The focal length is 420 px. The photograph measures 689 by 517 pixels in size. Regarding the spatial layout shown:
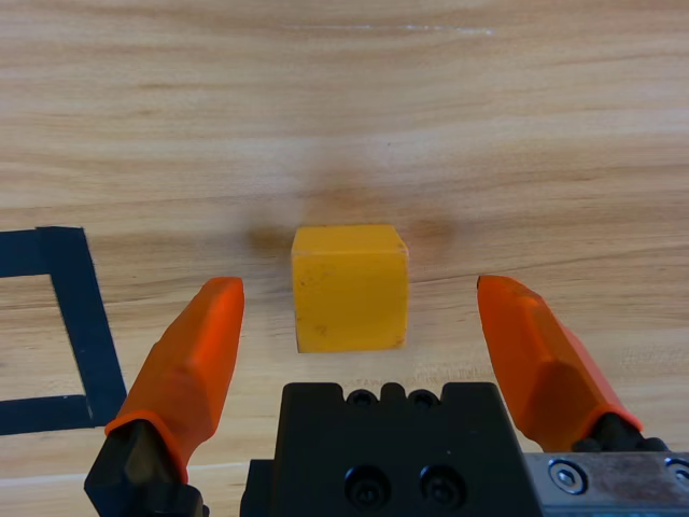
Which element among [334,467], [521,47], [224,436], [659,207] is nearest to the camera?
[334,467]

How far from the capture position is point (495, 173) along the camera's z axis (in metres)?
0.17

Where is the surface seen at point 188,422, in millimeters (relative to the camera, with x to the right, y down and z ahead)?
(-36, 36, 97)

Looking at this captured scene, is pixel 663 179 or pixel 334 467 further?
pixel 663 179

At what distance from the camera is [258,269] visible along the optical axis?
0.604 ft

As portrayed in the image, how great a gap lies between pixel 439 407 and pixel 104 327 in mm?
169

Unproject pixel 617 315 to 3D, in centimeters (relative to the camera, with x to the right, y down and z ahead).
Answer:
(13.0, 2.3, 20.0)

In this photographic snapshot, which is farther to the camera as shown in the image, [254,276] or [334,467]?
[254,276]

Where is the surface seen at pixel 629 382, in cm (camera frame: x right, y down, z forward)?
(14.6, 5.9, 21.3)

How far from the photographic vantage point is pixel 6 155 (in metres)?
0.16

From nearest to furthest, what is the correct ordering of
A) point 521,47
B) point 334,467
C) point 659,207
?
point 334,467, point 521,47, point 659,207

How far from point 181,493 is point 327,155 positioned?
0.13 metres

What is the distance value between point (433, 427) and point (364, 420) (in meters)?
0.01

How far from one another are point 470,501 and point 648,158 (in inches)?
6.92

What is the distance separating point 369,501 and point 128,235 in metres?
0.15

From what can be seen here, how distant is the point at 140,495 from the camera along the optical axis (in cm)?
7.6

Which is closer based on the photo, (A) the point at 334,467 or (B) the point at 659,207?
(A) the point at 334,467

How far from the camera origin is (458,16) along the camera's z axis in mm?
154

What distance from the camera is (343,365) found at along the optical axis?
202 mm

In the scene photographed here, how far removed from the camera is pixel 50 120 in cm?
16.0

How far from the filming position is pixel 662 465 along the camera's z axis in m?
0.07

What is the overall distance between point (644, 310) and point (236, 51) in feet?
0.70

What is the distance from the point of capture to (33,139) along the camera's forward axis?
0.16 metres
